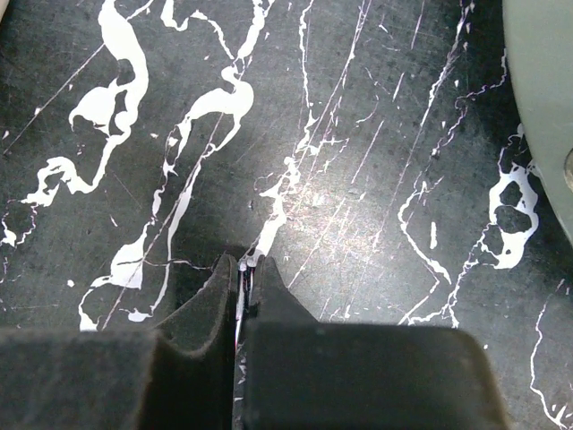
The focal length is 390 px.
Query: I need to know which of the surface at (x=456, y=338) and the surface at (x=423, y=94) is farther from the camera.
Options: the surface at (x=456, y=338) | the surface at (x=423, y=94)
Result: the surface at (x=423, y=94)
Query: In this picture, how far from the camera is the surface at (x=525, y=315)?
Options: 11.1 centimetres | 7.2 centimetres | 17.1 centimetres
Result: 17.1 centimetres
Query: i need the depth for the surface at (x=169, y=151)
Options: 14.7 centimetres | 40.6 centimetres | 28.9 centimetres | 20.7 centimetres
Result: 14.7 centimetres
Query: How far is the surface at (x=484, y=236) from me, looking through this camera?
Options: 7.3 centimetres | 16.6 centimetres | 4.8 centimetres | 11.0 centimetres
Result: 16.6 centimetres
